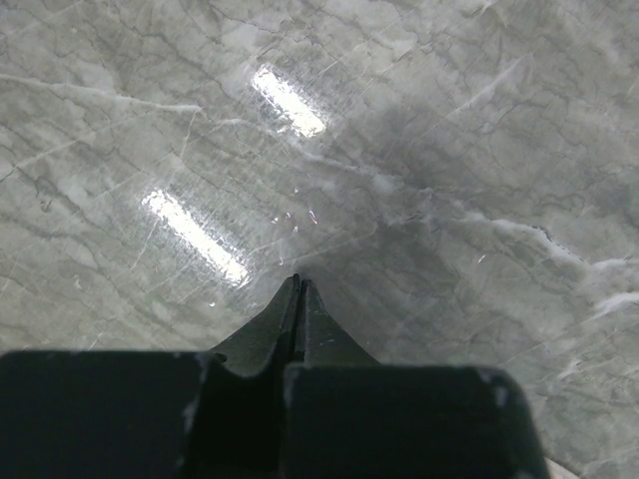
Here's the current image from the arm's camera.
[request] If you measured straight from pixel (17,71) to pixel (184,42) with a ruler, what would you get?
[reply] approx 6.4 cm
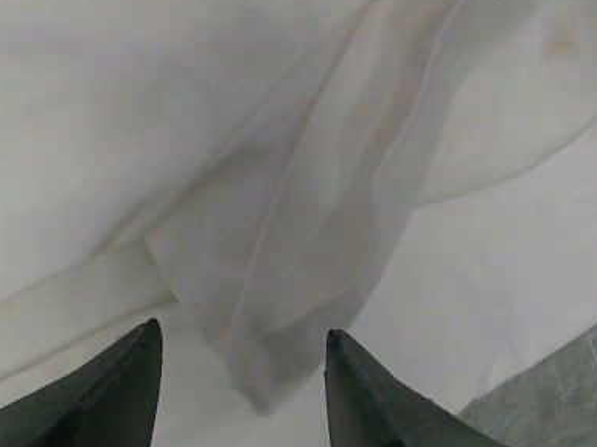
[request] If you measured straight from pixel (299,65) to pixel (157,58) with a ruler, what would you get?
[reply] approx 4.7 cm
